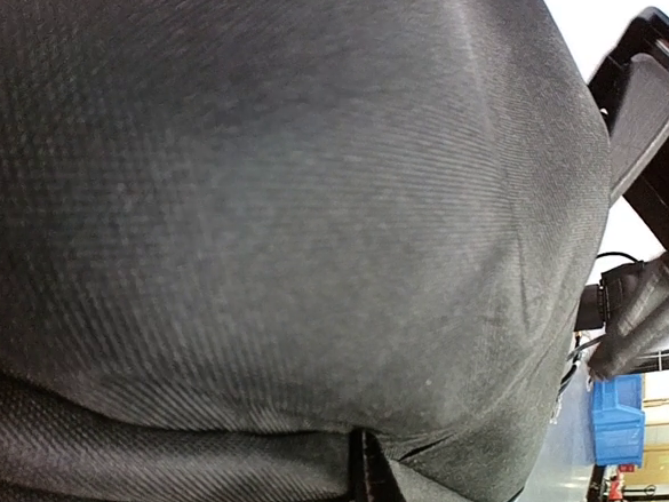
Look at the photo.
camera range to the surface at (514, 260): 81 mm
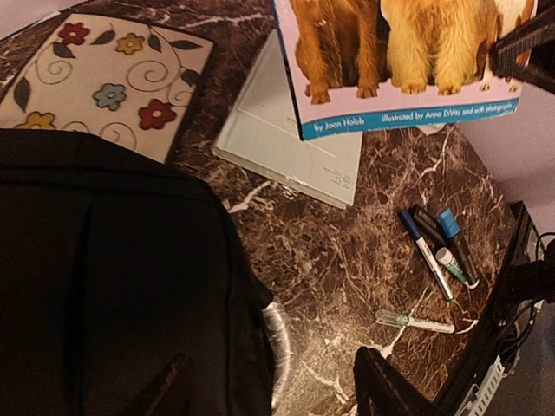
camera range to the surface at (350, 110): 150 mm
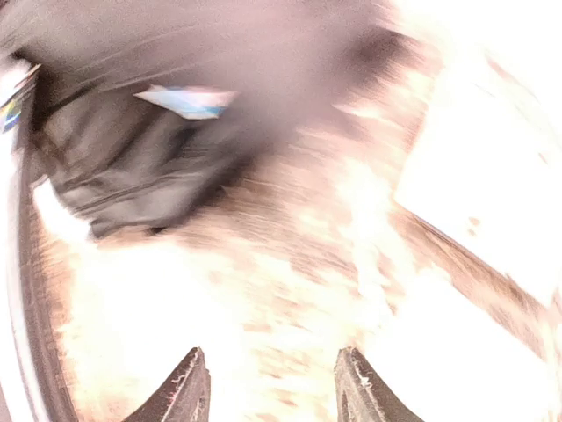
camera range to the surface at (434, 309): 225 mm
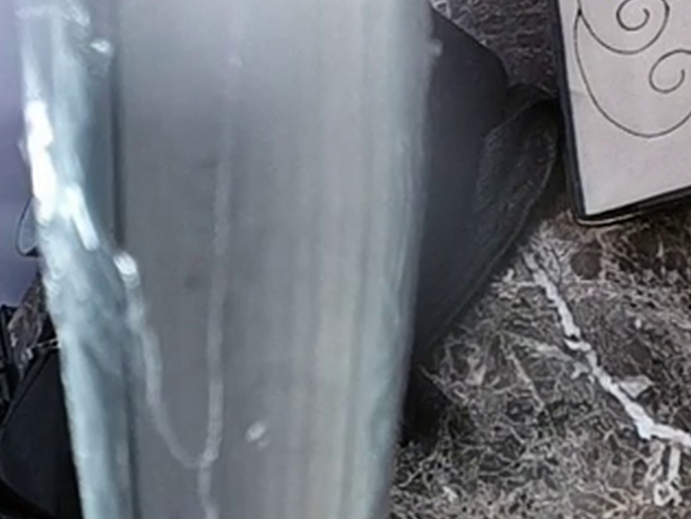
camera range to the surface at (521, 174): 322 mm
